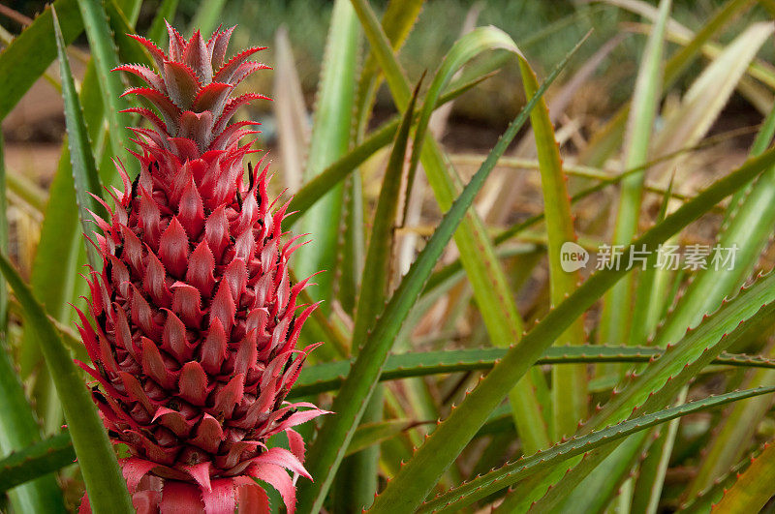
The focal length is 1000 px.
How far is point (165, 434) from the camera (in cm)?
43.3
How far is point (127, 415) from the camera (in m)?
0.44
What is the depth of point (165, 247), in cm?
42.3
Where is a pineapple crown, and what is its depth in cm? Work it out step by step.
Location: (194, 91)
Edges: (178, 155), (219, 27)
Apparent size = √((219 - 178)² + (155 - 27)²) = 134 px
Real size ≈ 5.8 cm
Distance = focal length × real size / apparent size = 1000 × 5.8 / 134 = 43.3 cm
